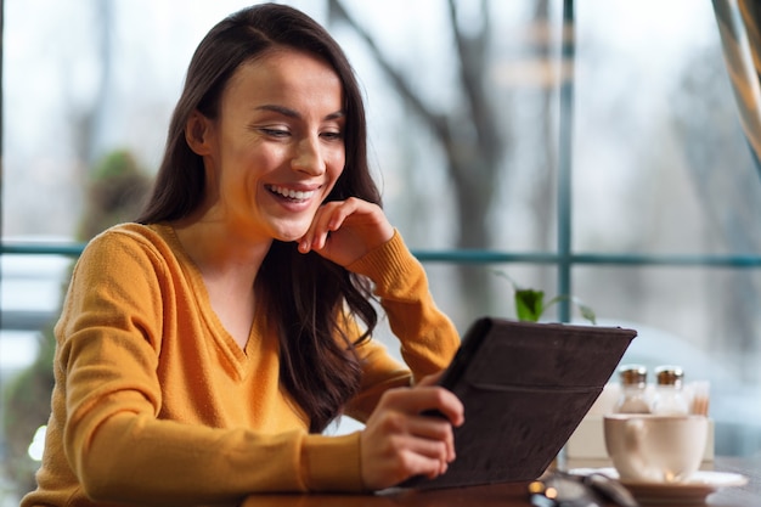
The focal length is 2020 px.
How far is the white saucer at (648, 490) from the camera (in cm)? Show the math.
Edges: (569, 472), (748, 478)
Physical size ≈ 17.7 cm
Apparent size = sqrt((748 - 569)^2 + (478 - 472)^2) = 179 px
Depth = focal length * physical size / apparent size = 2020 * 17.7 / 179 = 199.7 cm
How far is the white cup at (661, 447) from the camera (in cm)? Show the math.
Edges: (605, 443), (706, 445)
Physical size ≈ 10.1 cm
Apparent size = sqrt((706 - 605)^2 + (445 - 443)^2) = 101 px
Depth = focal length * physical size / apparent size = 2020 * 10.1 / 101 = 202.0 cm
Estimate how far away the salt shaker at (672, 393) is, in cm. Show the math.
Edges: (670, 366), (670, 415)
Physical size ≈ 5.7 cm
Apparent size = 415 - 366 = 49 px
Depth = focal length * physical size / apparent size = 2020 * 5.7 / 49 = 235.0 cm
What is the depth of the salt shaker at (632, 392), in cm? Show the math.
Edges: (632, 364), (632, 413)
Physical size ≈ 5.8 cm
Apparent size = 413 - 364 = 49 px
Depth = focal length * physical size / apparent size = 2020 * 5.8 / 49 = 239.1 cm
